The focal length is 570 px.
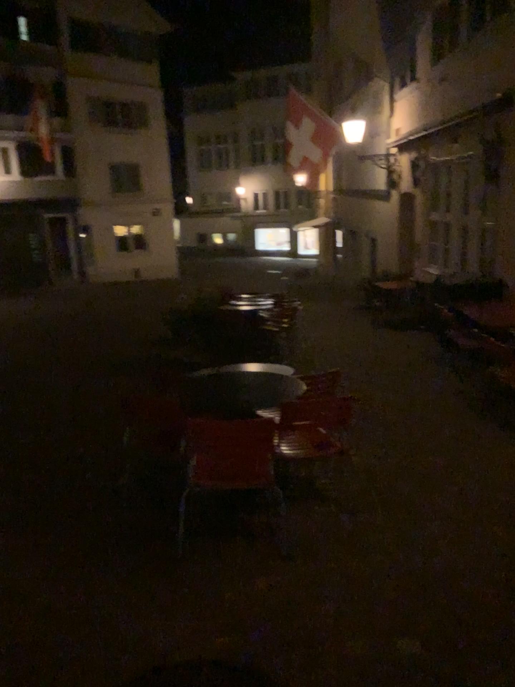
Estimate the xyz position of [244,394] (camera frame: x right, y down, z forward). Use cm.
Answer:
(-7, 32, 315)

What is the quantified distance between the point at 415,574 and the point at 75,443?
9.18ft

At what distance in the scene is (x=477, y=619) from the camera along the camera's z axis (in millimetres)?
2355

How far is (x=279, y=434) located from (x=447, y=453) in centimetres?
160

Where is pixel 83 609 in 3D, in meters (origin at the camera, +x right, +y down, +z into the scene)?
(-0.74, 1.17, 2.46)

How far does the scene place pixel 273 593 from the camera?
2561 mm

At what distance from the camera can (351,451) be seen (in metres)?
4.26

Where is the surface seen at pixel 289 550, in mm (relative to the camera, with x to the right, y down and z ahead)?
(169, 1086, 2918)

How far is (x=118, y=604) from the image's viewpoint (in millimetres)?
2494

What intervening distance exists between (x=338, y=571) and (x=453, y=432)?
2.18 meters

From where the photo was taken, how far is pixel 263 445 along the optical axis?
298cm

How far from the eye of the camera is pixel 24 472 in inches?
154

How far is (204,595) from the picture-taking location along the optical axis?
100 inches

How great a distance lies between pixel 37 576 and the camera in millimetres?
2707

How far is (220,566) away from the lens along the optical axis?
9.14 ft

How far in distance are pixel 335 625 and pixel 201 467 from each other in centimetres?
102
